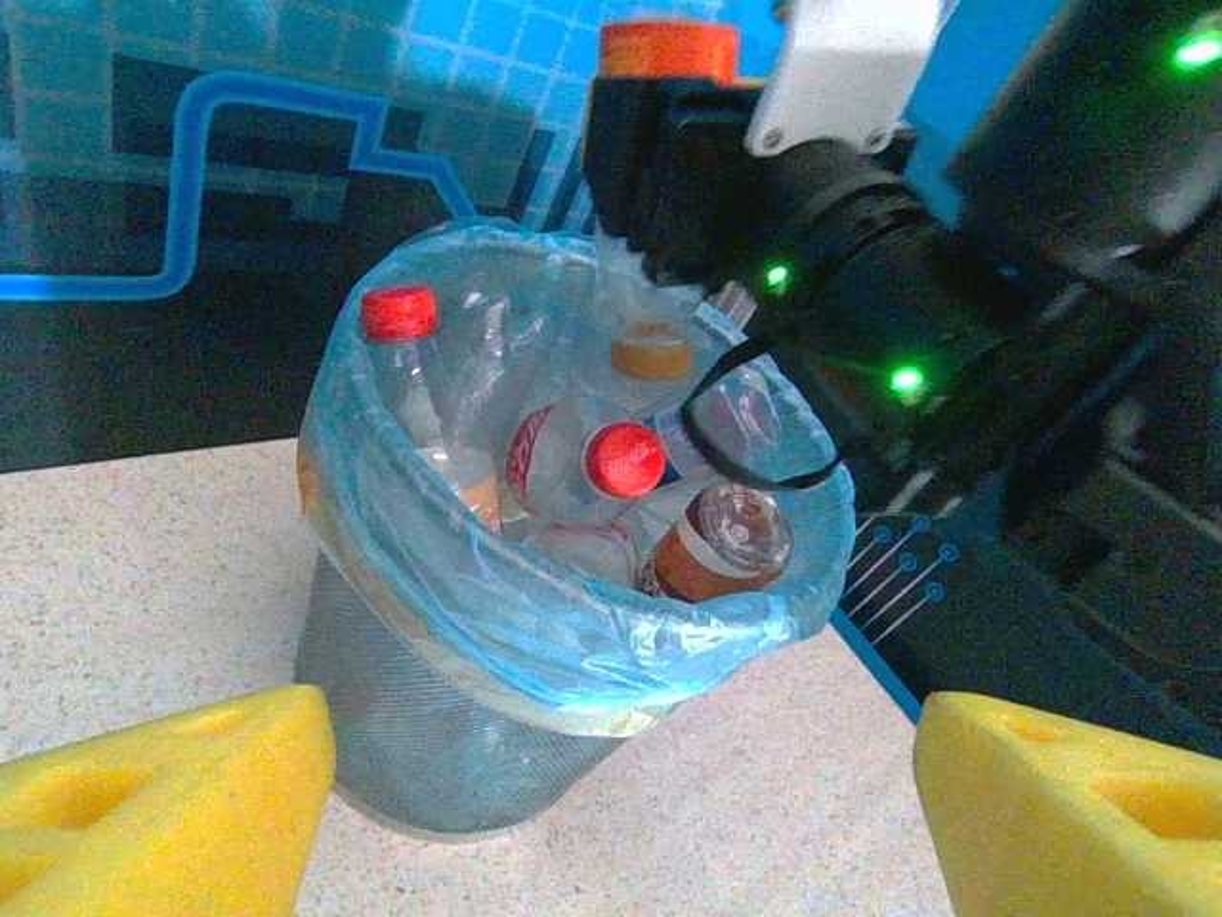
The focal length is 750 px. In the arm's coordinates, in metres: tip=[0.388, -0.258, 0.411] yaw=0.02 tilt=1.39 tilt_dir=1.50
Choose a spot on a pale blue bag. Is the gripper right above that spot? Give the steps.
Pale blue bag: at (478, 621)
Going straight down, the gripper lands: below the image
Offset right in the image ≈ 0.013 m
Offset up in the image ≈ 0.131 m
Image right, in the arm's axes = (cos(yaw), sin(yaw)) = (cos(0.02), sin(0.02)) = (1.000, 0.020)
Image up, in the arm's axes = (-sin(yaw), cos(yaw)) = (-0.020, 1.000)
Move = offset right * image right + offset up * image up = 0.013 * (1.000, 0.020) + 0.131 * (-0.020, 1.000) = (0.010, 0.131) m
Goal = tip + move = (0.388, -0.258) + (0.010, 0.131) = (0.398, -0.127) m
Distance to move = sqrt(0.010^2 + 0.131^2) = 0.131 m
Lined up (within 0.02 m)? 0.131 >= 0.02, so no
